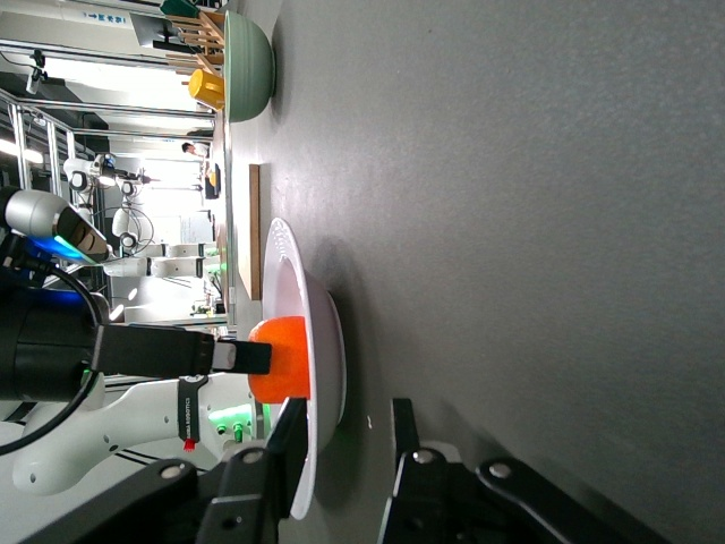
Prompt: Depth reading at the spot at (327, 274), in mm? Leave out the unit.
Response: 332

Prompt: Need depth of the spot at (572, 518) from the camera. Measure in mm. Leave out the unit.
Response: 91

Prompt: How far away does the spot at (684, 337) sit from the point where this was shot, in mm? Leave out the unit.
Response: 85

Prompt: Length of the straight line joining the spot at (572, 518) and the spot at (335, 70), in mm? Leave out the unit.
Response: 288

